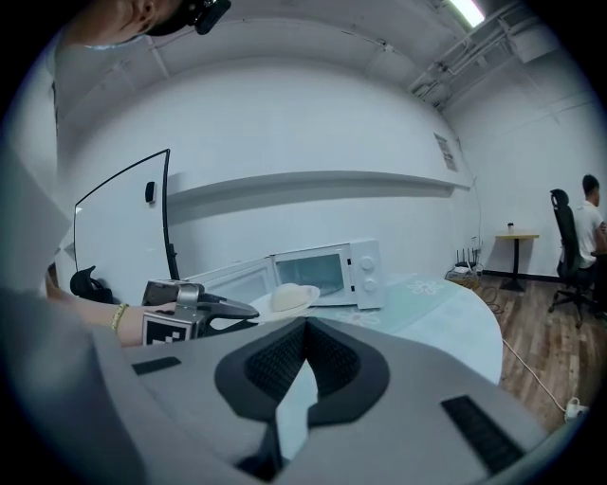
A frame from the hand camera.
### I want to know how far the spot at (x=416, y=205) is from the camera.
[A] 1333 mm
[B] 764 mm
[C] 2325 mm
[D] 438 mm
[A]

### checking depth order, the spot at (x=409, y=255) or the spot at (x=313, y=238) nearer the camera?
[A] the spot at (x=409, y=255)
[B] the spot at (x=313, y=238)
[B]

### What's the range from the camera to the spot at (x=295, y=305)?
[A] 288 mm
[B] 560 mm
[A]

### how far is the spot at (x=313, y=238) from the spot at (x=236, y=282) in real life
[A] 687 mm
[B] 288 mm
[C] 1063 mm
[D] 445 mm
[A]

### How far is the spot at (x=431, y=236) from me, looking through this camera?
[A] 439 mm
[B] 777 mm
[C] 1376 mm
[C]

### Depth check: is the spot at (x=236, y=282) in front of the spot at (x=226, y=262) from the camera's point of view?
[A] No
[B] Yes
[B]

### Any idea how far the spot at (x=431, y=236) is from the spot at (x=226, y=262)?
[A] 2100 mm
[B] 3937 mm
[A]

